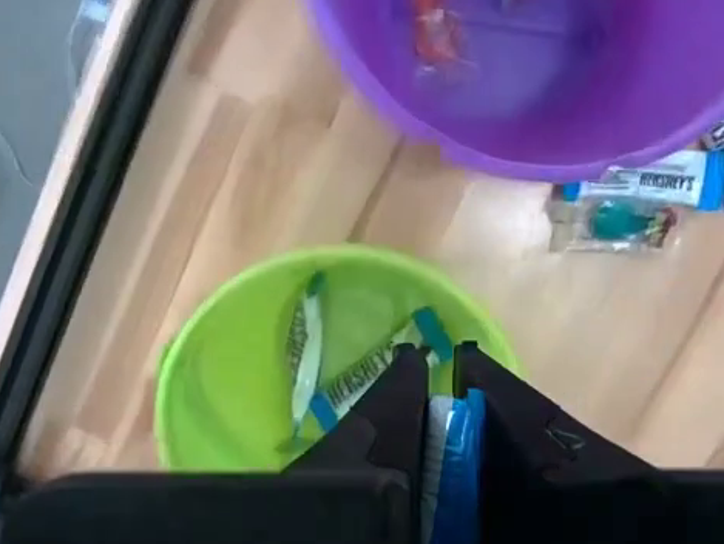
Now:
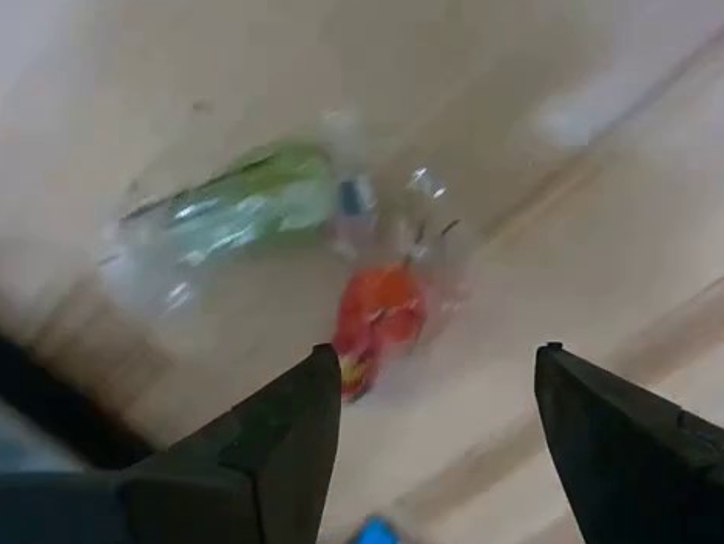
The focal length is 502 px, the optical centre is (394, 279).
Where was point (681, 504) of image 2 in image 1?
on the gripper
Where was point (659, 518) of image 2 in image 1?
on the gripper
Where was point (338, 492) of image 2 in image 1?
out of view
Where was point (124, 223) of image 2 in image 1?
out of view
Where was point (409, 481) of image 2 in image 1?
out of view
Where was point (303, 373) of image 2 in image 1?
on the gripper
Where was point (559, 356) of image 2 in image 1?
on the gripper
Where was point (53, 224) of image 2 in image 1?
out of view
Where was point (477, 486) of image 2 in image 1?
out of view
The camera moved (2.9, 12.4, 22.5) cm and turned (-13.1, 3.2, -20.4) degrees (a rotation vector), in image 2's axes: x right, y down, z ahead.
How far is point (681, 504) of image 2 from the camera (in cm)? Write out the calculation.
Same point in image 1: it moves with the camera, so can't triangulate
Depth ≈ 6.1 cm
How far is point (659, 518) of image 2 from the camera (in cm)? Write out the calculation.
Same point in image 1: it moves with the camera, so can't triangulate
Depth ≈ 6.5 cm
